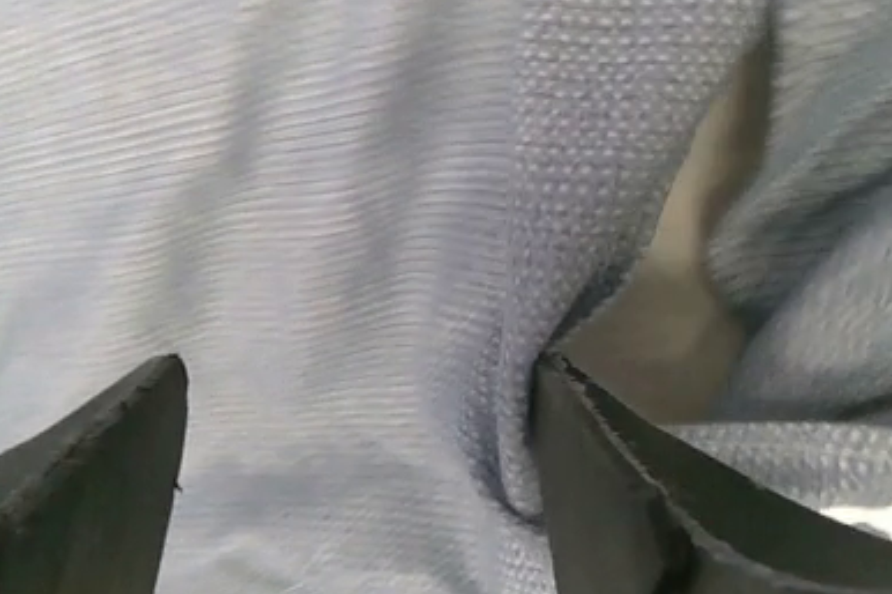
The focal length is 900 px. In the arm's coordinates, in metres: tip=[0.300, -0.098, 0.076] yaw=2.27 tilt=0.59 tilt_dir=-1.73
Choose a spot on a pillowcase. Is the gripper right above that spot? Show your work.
Pillowcase: at (236, 3)
Going straight down, the gripper lands at: (472, 238)
Error right in the picture ~ -0.061 m
Error up in the picture ~ 0.044 m
Picture right, in the arm's axes = (cos(yaw), sin(yaw)) = (cos(2.27), sin(2.27)) = (-0.644, 0.765)
Picture up, in the arm's axes = (-sin(yaw), cos(yaw)) = (-0.765, -0.644)
Move = error right * picture right + error up * picture up = -0.061 * (-0.644, 0.765) + 0.044 * (-0.765, -0.644) = (0.006, -0.075) m
Target = tip + move = (0.300, -0.098) + (0.006, -0.075) = (0.306, -0.173) m
Distance to move = sqrt(0.006**2 + (-0.075)**2) = 0.075 m
Lined up (within 0.02 m)? 0.075 >= 0.02, so no
